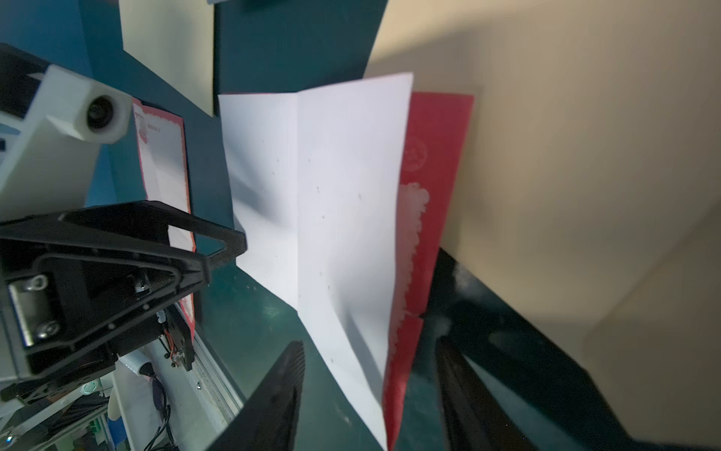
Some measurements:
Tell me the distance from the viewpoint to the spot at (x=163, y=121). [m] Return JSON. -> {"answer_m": 0.253}
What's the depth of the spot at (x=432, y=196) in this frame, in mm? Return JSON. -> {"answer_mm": 87}
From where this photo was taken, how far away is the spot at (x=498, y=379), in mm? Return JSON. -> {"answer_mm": 92}
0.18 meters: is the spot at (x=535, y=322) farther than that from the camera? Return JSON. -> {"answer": false}
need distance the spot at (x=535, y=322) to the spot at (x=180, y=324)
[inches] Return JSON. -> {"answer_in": 16.8}
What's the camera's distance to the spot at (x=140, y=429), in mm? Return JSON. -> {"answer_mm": 614}
